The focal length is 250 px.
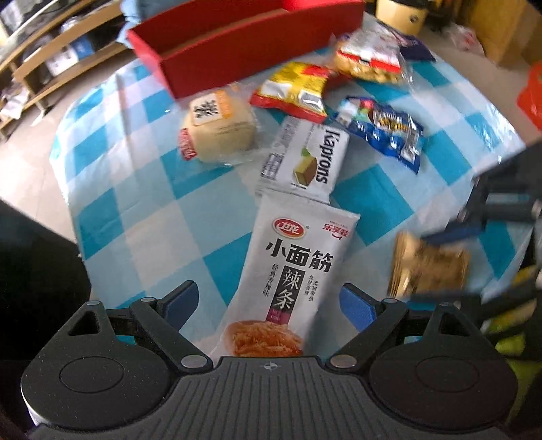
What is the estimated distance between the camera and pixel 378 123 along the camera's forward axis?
196 millimetres

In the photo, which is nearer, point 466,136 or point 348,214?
point 348,214

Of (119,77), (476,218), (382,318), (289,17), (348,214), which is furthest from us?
(119,77)

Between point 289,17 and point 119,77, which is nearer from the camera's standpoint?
point 289,17

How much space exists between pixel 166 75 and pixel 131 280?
0.591ft

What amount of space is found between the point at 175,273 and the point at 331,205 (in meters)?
0.13

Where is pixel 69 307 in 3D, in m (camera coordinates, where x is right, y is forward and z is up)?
(-0.289, 0.264, -0.113)

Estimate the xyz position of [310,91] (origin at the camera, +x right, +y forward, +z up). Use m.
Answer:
(0.035, 0.200, 0.122)

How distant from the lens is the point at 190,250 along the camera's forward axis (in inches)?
7.10

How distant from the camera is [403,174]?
0.20 m

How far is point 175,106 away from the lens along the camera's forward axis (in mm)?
234

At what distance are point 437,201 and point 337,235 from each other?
0.11 metres

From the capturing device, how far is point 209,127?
0.17m

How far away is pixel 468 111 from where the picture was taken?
228 mm

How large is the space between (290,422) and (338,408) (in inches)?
0.43

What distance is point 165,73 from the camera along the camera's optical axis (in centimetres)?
18.2

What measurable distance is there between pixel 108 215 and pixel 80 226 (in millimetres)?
40

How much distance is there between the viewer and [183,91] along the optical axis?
8.25 inches

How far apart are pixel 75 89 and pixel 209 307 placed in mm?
1172

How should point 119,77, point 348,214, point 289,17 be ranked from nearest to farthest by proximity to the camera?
point 348,214 → point 289,17 → point 119,77

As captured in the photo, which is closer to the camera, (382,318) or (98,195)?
(382,318)

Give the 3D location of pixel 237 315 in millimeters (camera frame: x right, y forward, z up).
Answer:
(-21, 148, -53)

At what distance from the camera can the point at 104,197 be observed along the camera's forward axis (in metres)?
0.20
